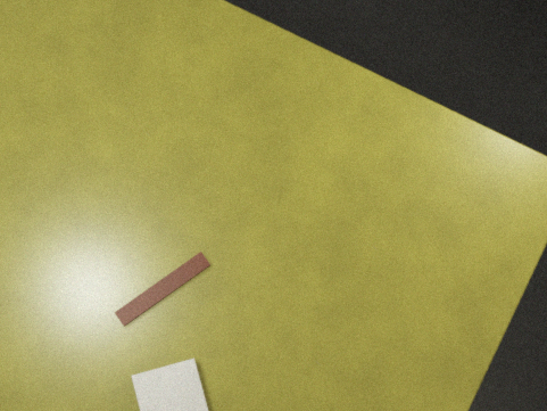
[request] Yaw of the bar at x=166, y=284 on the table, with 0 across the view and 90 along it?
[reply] 36°.
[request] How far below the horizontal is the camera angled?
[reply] 76°.
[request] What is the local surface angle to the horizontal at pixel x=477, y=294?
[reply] 0°.
